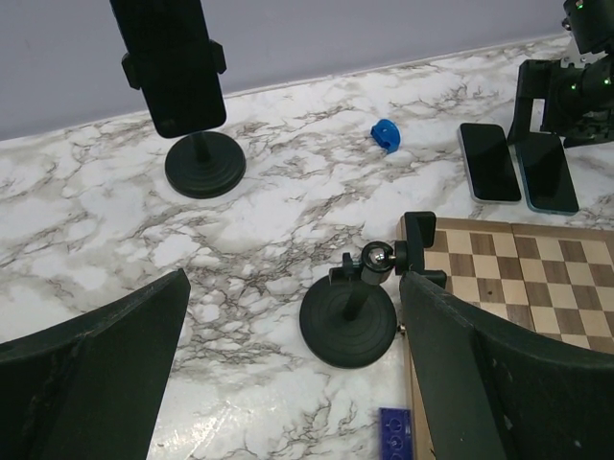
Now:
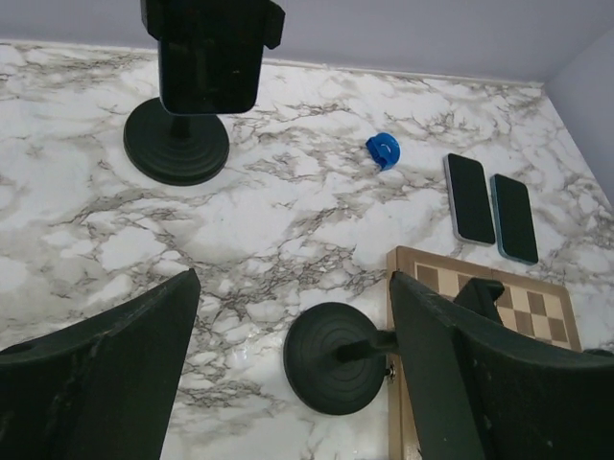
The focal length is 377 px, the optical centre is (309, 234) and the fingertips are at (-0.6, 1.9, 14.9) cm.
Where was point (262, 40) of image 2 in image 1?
[215, 70]
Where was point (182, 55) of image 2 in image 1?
[160, 95]
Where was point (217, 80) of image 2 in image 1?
[191, 106]
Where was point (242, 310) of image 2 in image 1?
[262, 286]
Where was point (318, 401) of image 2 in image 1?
[332, 356]
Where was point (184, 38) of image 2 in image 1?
[158, 83]
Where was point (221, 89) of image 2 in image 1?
[197, 112]
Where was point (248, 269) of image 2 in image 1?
[266, 254]
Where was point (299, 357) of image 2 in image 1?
[309, 321]
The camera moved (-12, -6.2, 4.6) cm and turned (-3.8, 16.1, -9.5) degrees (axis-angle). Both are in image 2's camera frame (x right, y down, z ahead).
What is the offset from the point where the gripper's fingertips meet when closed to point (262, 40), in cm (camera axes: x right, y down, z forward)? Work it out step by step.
Match in image 1: (215, 70)
Lens distortion: small
Corrected for the turn = (215, 70) rotated by (3.8, -16.1, 9.5) degrees = (122, -6)
Shift in x = 122 - 262 = -140 px
Pixels from centre = 122 - 309 = -187 px
Depth = (focal length * move right - pixels from centre * move ahead) / shift = (377 * (-12) - (-187) * 4.6) / (-140) = (-4524 - (-860.2)) / (-140) = -3663.8 / (-140) = 26.2 cm
Right of the camera ≈ -3.3 cm
Down from the camera ≈ -13.7 cm
Offset = (right, down, depth) - fingertips = (-3.3, -13.7, 26.2) - (-0.6, 1.9, 14.9) = (-2.7, -15.6, 11.3) cm
Between the fingers? no
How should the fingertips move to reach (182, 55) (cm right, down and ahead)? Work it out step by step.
Match in image 1: (160, 95)
Lens distortion: small
Corrected for the turn = (160, 95) rotated by (3.8, -16.1, 9.5) degrees = (46, 2)
Shift in x = 46 - 182 = -136 px
Pixels from centre = 46 - 309 = -263 px
Depth = (focal length * move right - pixels from centre * move ahead) / shift = (377 * (-12) - (-263) * 4.6) / (-136) = (-4524 - (-1209.8)) / (-136) = -3314.2 / (-136) = 24.4 cm
Right of the camera ≈ -8.3 cm
Down from the camera ≈ -11.7 cm
Offset = (right, down, depth) - fingertips = (-8.3, -11.7, 24.4) - (-0.6, 1.9, 14.9) = (-7.7, -13.6, 9.5) cm
Between the fingers? no
